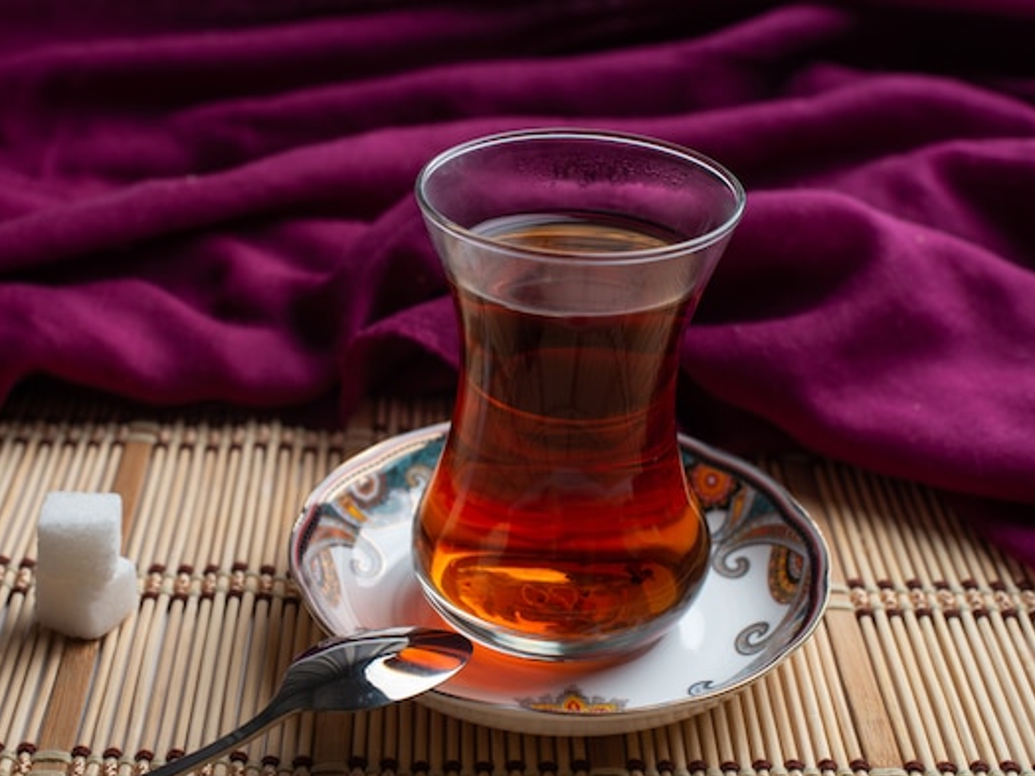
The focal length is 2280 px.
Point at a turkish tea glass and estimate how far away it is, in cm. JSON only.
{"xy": [568, 388], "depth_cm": 42.2}
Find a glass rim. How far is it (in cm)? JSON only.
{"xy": [606, 139], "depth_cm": 44.7}
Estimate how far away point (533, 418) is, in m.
0.428
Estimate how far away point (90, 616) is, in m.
0.463
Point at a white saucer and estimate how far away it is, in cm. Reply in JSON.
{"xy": [572, 693], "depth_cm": 43.2}
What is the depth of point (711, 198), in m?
0.432
